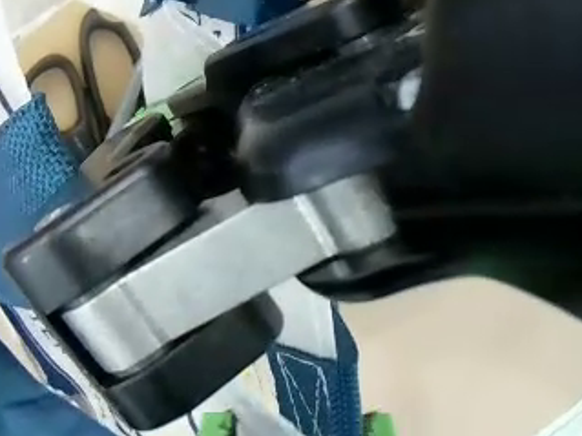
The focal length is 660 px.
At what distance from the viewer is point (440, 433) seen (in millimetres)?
513

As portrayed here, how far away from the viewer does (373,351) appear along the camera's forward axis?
0.463 m

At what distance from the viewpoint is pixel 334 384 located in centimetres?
12.8

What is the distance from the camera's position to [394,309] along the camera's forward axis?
17.97 inches

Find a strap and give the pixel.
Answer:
[318, 400]

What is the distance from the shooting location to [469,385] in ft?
1.657

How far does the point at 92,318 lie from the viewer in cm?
9.0

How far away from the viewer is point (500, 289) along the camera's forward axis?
48.3 cm

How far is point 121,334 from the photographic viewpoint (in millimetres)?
90
